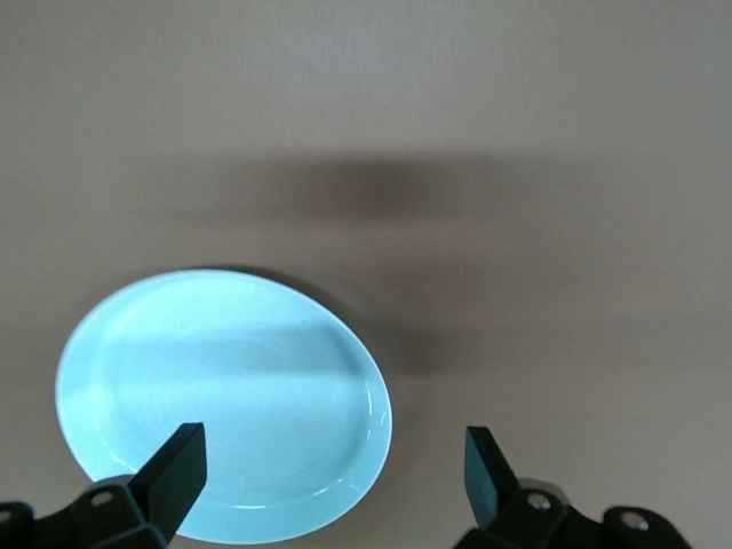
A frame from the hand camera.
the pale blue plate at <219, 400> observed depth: 26.4 centimetres
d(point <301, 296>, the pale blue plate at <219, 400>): 8.8 centimetres
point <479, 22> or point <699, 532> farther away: Point <699, 532>
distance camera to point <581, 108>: 21.2 centimetres
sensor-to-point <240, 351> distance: 25.3 centimetres
